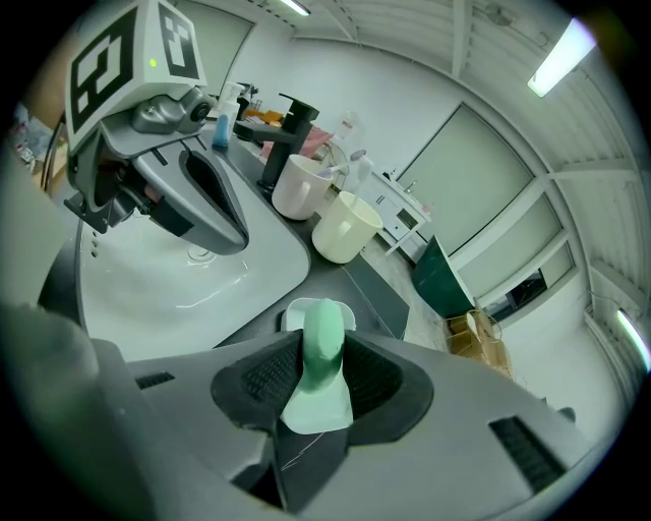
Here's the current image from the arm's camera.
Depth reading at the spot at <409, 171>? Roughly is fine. Looks like 2.0 metres.
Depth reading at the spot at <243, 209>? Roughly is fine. Looks like 0.2 metres.
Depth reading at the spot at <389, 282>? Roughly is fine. Looks like 1.8 metres.
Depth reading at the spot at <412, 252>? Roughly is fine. Looks like 2.4 metres.
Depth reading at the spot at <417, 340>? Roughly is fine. Looks like 1.4 metres.
